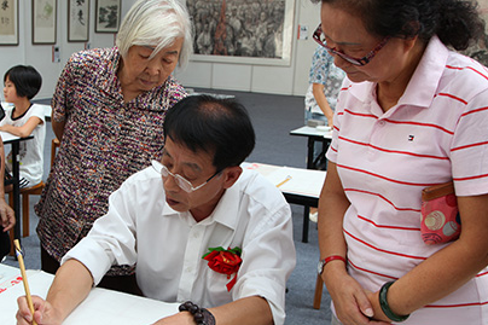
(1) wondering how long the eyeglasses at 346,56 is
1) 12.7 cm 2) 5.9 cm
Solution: 1)
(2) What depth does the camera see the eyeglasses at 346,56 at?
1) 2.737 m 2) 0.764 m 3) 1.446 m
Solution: 3)
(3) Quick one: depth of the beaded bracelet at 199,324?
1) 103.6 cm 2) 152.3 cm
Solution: 2)
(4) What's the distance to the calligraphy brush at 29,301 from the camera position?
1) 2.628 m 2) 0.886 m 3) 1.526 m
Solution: 3)
